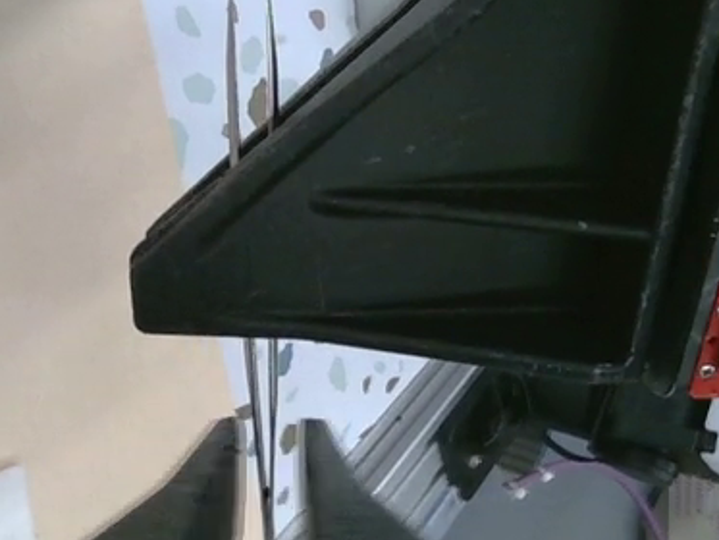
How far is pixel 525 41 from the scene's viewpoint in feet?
0.352

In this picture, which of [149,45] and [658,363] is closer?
[658,363]

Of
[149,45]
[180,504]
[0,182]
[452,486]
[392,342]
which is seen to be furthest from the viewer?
[452,486]

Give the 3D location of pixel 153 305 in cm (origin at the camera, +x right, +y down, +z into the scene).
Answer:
(-3.5, 0.6, 12.6)

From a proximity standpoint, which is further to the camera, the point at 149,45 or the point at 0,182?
the point at 149,45

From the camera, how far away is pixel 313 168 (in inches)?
4.56

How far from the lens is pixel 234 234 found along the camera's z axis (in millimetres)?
120

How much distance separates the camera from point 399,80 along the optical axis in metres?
0.110

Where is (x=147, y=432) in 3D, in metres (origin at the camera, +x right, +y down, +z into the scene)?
(-0.085, 0.065, 0.295)

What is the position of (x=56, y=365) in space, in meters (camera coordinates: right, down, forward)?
(-0.107, 0.034, 0.258)

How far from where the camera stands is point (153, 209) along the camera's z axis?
0.924ft

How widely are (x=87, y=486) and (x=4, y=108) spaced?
0.140 metres

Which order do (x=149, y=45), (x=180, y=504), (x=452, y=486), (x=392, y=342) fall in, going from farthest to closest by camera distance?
(x=452, y=486), (x=149, y=45), (x=392, y=342), (x=180, y=504)

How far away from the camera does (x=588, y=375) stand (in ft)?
0.385

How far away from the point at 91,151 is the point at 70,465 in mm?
115

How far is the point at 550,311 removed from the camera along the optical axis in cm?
12.4

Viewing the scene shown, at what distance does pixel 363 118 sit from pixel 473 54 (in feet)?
0.059

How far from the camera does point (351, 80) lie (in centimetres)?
10.9

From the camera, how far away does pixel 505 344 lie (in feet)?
0.397

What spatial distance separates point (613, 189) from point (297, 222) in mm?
48

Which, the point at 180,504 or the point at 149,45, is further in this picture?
the point at 149,45

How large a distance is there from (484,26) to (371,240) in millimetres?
36
